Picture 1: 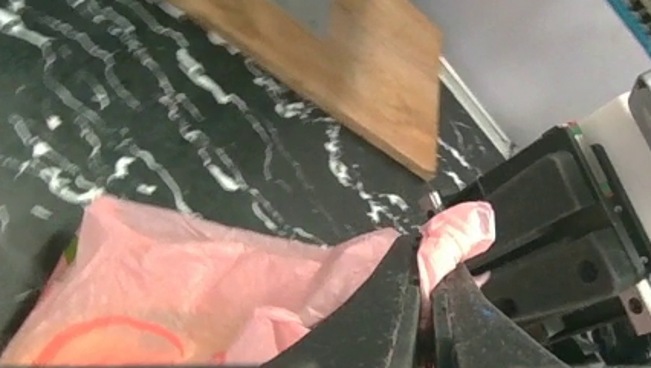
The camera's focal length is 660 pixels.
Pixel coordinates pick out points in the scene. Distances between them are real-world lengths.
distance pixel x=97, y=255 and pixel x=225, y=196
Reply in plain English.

Straight line: 5.0 inches.

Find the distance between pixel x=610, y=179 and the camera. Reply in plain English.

Somewhere near 8.7 inches.

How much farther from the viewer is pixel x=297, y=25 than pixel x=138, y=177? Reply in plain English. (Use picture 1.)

by 5.9 inches

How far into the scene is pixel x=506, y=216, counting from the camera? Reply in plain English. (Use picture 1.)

About 9.1 inches.

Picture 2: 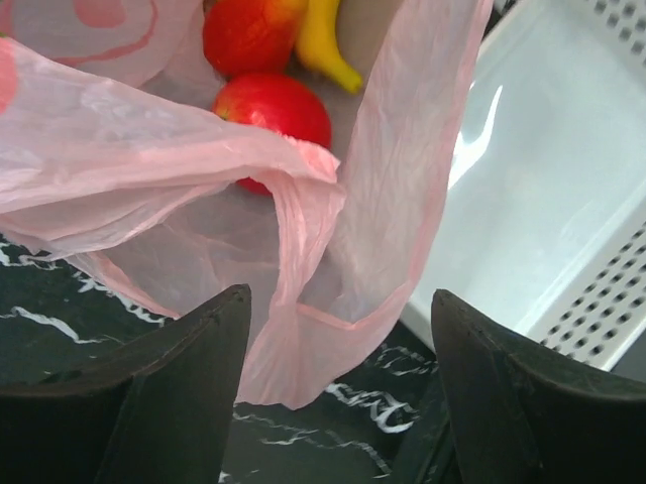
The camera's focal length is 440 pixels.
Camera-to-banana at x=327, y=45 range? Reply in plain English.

Roughly 11.6 inches.

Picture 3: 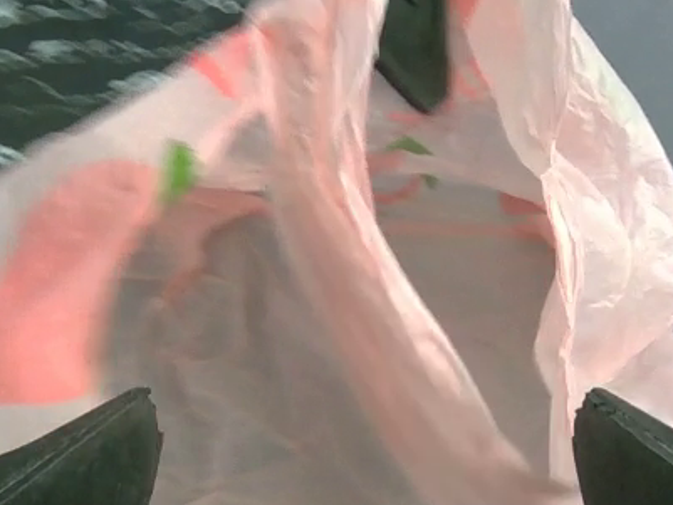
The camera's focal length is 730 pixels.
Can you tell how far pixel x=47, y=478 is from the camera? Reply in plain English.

I'd say 3.9 inches.

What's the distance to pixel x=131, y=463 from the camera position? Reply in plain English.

The camera is 5.2 inches from pixel x=131, y=463.

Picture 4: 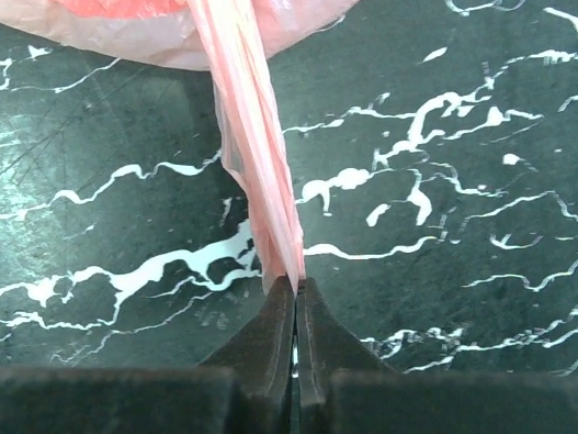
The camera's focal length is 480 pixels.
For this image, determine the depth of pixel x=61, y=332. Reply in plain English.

7.0 inches from the camera.

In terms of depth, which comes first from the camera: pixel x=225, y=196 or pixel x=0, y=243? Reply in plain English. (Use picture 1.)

Pixel x=0, y=243, it seems.

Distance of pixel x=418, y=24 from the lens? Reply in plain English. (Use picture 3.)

Somewhere near 9.9 inches.

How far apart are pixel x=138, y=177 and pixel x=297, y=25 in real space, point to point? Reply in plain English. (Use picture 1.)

Roughly 8.9 inches.

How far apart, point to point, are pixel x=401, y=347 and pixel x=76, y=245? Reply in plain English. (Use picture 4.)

Approximately 5.7 inches.

